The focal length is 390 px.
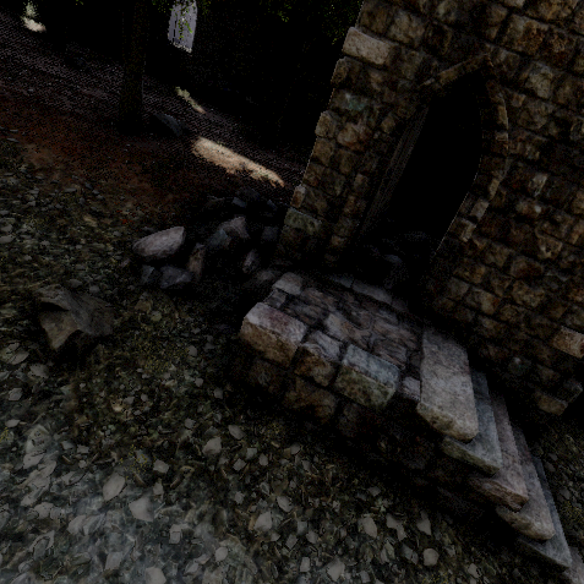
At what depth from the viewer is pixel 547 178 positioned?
5636 millimetres

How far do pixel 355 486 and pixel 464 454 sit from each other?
1558 millimetres

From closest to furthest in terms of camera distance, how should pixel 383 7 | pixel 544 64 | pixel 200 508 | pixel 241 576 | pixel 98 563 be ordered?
pixel 98 563 → pixel 241 576 → pixel 200 508 → pixel 544 64 → pixel 383 7

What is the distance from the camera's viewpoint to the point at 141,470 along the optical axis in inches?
192

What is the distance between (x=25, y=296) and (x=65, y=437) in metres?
2.38

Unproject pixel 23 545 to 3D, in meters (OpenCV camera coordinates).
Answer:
(-2.60, 2.47, 4.10)

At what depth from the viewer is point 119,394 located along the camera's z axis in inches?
214

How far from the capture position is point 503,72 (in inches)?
209

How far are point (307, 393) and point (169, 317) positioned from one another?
2.64 metres

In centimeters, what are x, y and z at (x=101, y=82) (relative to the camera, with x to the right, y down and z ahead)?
(-675, -748, 1417)

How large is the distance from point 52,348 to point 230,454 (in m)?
2.74

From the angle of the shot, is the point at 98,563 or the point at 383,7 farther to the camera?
the point at 383,7

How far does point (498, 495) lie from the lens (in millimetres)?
5285

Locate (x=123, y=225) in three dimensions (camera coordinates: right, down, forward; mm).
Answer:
(-3240, -1293, 7771)

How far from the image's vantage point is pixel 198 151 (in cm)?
1151

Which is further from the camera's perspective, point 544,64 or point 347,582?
point 544,64

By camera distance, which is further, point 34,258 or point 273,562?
point 34,258

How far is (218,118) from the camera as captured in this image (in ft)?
56.9

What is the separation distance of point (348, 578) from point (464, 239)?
16.6ft

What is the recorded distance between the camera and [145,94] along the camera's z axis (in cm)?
1548

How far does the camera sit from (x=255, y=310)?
5685 millimetres

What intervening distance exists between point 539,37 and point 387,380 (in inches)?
201

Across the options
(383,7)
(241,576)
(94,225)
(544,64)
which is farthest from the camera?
(94,225)
